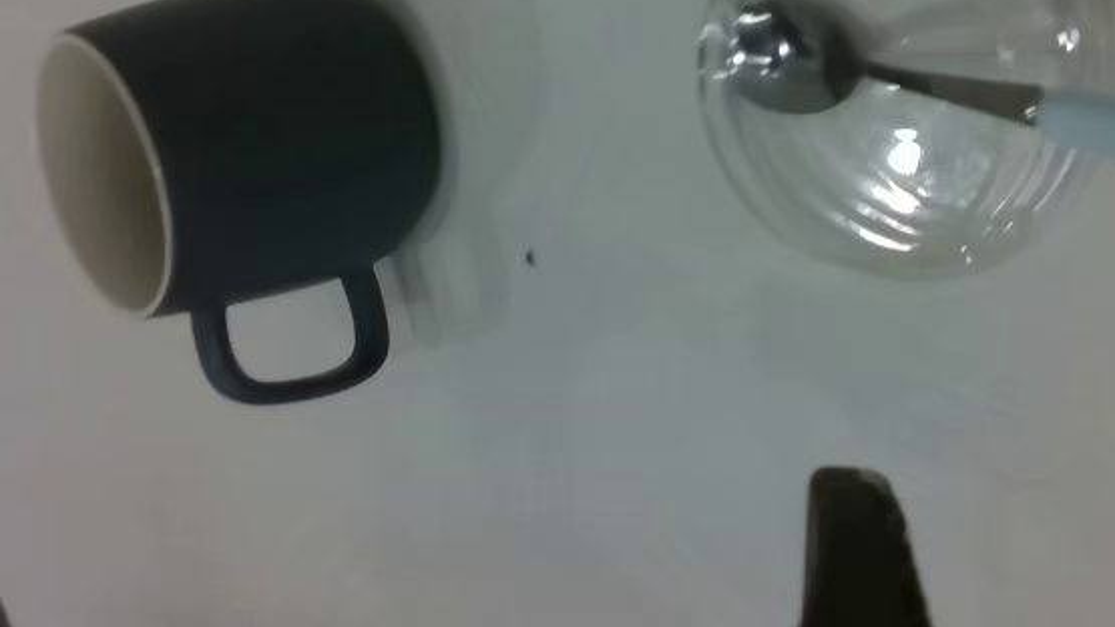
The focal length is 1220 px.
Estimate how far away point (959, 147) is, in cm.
25.1
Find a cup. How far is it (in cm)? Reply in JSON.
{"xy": [238, 131], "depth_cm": 31.4}
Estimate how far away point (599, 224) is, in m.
0.329
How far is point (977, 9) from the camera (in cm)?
24.2
